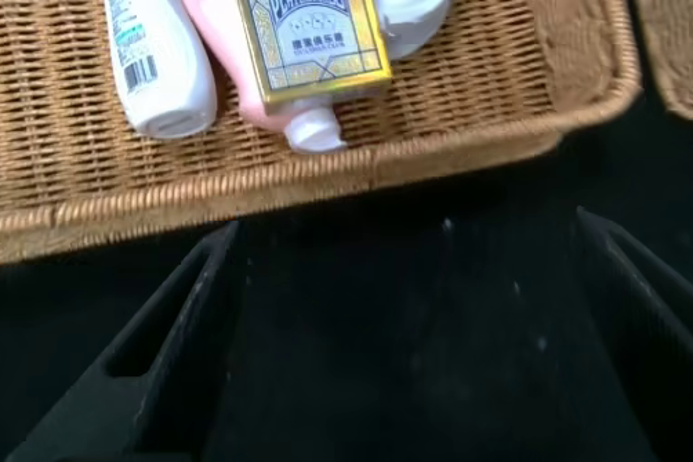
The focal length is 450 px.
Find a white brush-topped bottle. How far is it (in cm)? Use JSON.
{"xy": [163, 73], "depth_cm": 20.5}
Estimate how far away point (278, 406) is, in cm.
24.0
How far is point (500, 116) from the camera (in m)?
0.268
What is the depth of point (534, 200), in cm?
27.3
